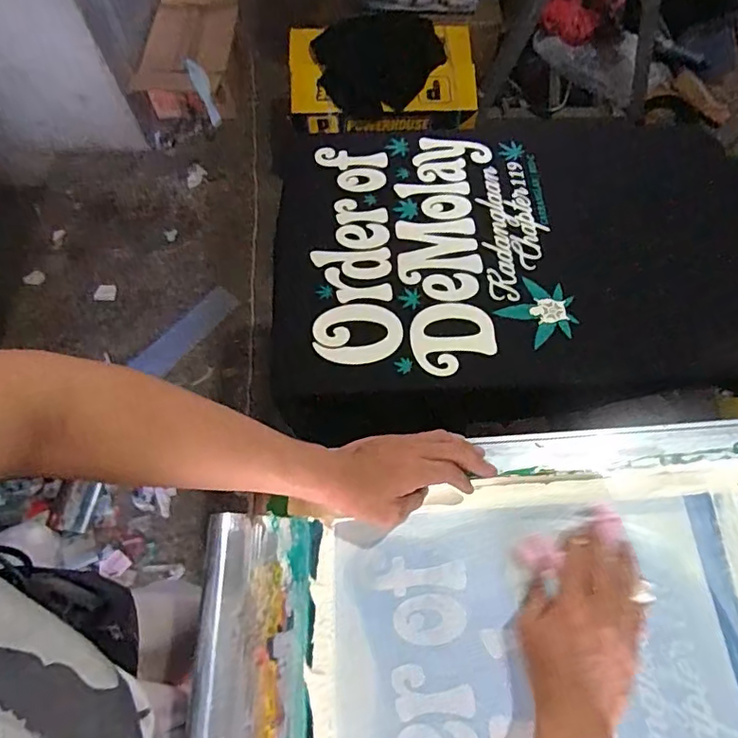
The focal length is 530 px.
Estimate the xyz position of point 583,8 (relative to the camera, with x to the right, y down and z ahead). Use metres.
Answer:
(0.827, -1.391, 1.932)

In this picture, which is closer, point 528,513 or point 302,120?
point 528,513

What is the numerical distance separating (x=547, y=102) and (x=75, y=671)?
226.3 cm

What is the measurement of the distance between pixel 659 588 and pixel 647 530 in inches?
2.00

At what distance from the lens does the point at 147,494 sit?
146.6cm

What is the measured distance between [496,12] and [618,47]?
1.653 ft

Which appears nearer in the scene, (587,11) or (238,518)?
(238,518)

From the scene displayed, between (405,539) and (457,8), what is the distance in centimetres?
205.4

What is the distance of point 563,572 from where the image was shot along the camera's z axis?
471 mm

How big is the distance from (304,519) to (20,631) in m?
0.229

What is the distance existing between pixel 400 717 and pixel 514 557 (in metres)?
0.166

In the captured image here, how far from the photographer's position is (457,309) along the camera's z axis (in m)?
0.642

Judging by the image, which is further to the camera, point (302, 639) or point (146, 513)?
point (146, 513)

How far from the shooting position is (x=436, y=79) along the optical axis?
1547 mm

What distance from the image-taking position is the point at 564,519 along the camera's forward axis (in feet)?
1.673

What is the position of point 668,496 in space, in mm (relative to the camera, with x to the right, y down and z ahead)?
(292, 123, 506)

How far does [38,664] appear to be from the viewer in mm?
354

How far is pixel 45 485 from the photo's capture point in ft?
4.784

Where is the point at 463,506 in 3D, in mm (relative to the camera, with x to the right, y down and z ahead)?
(95, 136, 528)

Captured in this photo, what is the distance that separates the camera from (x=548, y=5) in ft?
6.290

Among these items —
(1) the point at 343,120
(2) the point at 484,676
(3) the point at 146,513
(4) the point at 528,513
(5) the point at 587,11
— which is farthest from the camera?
(5) the point at 587,11

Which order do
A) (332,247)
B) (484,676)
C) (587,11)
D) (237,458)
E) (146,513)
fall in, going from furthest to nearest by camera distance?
(587,11), (146,513), (332,247), (484,676), (237,458)

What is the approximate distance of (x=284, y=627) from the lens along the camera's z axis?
0.464m
